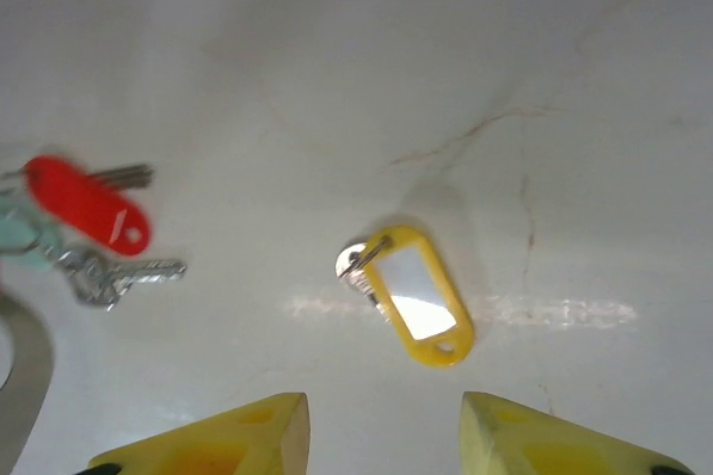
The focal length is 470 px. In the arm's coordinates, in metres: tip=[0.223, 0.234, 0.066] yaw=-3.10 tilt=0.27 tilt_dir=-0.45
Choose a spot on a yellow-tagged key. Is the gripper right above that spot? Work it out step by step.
Yellow-tagged key: pixel (413, 287)
Going straight down, the gripper lands at: (427, 302)
Offset right in the image ≈ -0.005 m
Offset up in the image ≈ 0.004 m
Image right, in the arm's axes = (cos(yaw), sin(yaw)) = (cos(-3.10), sin(-3.10)) = (-0.999, -0.042)
Image up, in the arm's axes = (-sin(yaw), cos(yaw)) = (0.042, -0.999)
Move = offset right · image right + offset up · image up = -0.005 · (-0.999, -0.042) + 0.004 · (0.042, -0.999) = (0.005, -0.004) m
New position = tip + move = (0.223, 0.234) + (0.005, -0.004) = (0.228, 0.230) m
Distance to move = √(0.005² + (-0.004)²) = 0.006 m
Lined up (within 0.02 m)? 0.006 < 0.02, so yes
